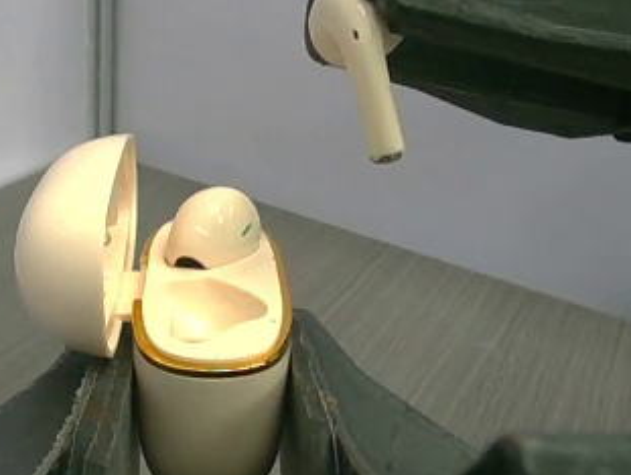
<question>Quick one: depth of the spot at <303, 346>? [cm]</question>
<answer>11.9 centimetres</answer>
<question>Is the spot at <228, 252> at less than 20 centimetres from the camera? Reply YES or NO.</question>
<answer>YES</answer>
<question>Tell me the distance from the camera to the spot at <238, 226>. [cm]</question>
<answer>12.8 centimetres</answer>
<question>What is the distance between the spot at <238, 226> and the spot at <57, 210>, measured point to point? [cm]</question>
<answer>3.4 centimetres</answer>
